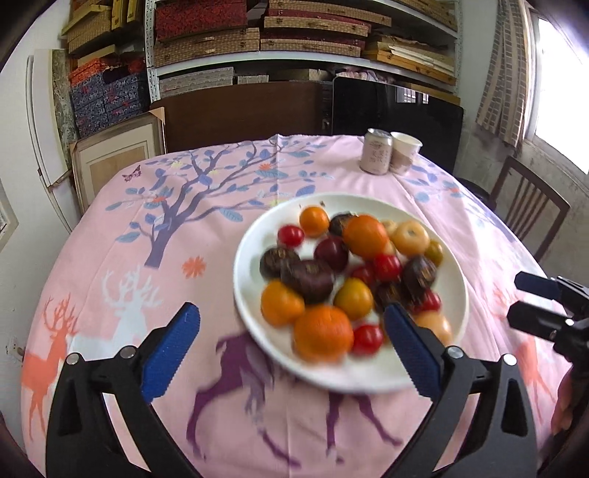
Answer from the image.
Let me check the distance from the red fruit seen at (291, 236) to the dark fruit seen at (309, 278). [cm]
~8.5 cm
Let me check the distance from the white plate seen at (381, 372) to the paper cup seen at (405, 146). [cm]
~43.4 cm
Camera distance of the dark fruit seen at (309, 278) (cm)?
Around 18.0 cm.
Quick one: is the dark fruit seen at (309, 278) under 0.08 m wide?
Yes.
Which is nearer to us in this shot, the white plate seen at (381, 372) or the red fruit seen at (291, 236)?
The white plate is closest.
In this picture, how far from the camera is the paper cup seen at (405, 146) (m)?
Around 0.407 m.
